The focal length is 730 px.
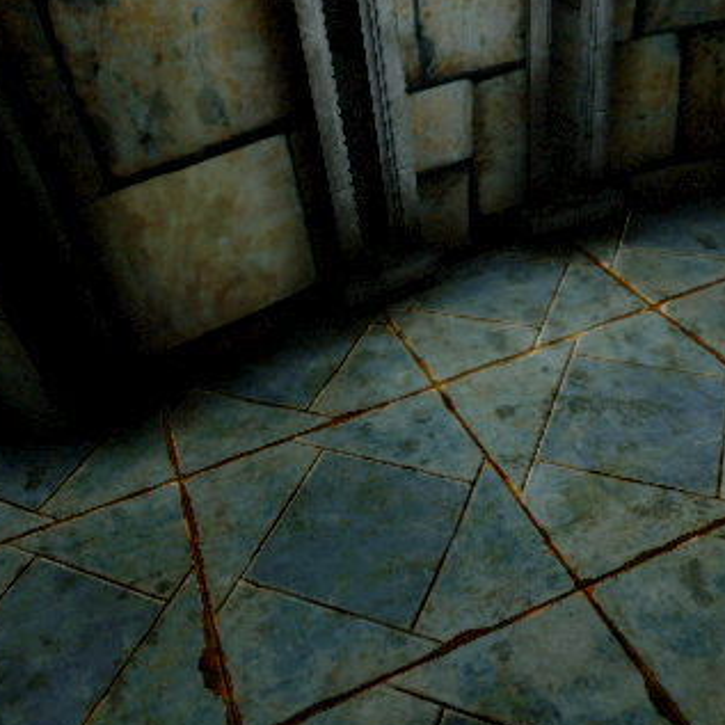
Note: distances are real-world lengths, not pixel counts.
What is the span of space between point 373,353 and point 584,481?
0.98 meters

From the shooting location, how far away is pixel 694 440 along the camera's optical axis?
2.26 m

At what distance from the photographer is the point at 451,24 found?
8.69 feet

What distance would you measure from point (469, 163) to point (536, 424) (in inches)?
47.1

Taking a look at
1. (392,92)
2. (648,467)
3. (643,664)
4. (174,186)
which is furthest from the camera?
(392,92)

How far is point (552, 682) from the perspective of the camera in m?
1.75

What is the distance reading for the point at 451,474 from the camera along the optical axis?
7.57ft

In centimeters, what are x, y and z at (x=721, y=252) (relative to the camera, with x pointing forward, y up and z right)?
(302, 47, 153)

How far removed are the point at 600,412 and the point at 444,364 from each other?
603mm

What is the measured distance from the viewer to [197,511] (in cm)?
236

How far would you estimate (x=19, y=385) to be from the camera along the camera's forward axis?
8.53 feet

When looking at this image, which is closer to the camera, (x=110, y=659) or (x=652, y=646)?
(x=652, y=646)

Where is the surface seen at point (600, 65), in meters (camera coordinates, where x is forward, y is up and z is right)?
(2.88, 1.20, 0.97)

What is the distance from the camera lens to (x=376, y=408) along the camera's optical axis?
8.53ft

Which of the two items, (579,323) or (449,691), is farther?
(579,323)

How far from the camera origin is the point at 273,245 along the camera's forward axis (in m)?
2.78

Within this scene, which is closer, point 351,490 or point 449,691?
point 449,691

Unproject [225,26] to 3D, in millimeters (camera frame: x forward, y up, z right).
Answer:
(2303, 1051, -421)

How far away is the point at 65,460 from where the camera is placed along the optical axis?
264 centimetres

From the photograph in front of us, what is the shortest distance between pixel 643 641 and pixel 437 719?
21.5 inches

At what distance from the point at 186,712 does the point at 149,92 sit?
5.77 ft

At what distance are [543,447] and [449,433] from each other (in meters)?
0.31

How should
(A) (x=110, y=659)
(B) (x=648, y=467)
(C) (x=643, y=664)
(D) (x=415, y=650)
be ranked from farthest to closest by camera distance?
(B) (x=648, y=467) → (A) (x=110, y=659) → (D) (x=415, y=650) → (C) (x=643, y=664)
